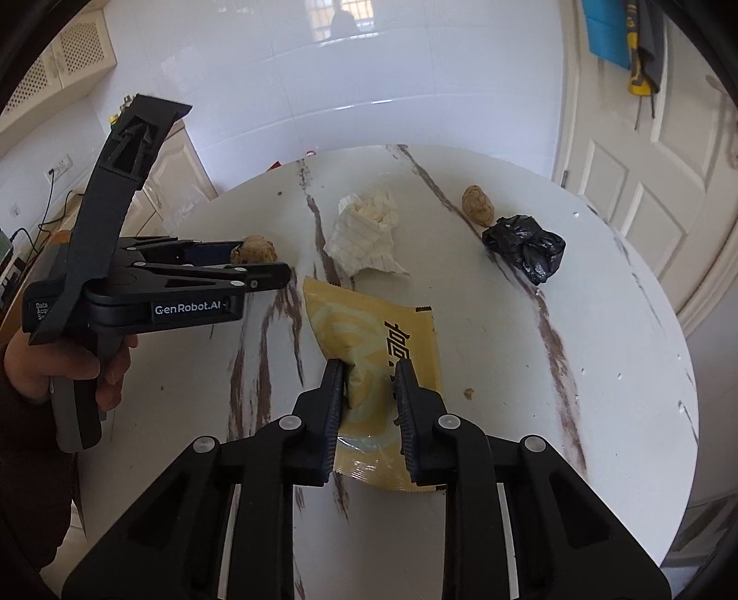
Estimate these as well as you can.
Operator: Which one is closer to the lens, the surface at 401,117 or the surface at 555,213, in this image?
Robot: surface at 555,213
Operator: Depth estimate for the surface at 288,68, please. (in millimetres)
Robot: 834
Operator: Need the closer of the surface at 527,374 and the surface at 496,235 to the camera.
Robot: surface at 527,374
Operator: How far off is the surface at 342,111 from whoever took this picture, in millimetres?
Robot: 997
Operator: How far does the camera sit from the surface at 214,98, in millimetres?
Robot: 896
